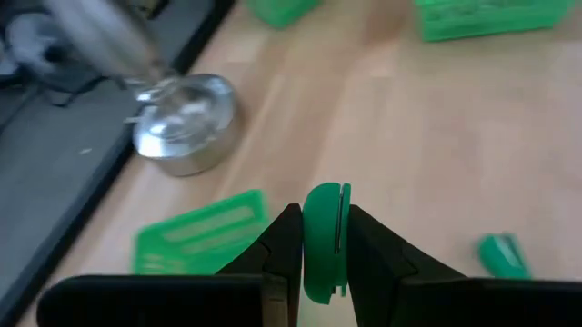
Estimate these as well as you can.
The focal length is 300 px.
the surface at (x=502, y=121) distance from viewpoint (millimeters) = 267
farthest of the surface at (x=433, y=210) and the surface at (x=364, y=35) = surface at (x=364, y=35)
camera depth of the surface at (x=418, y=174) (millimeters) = 262
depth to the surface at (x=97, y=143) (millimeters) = 1861
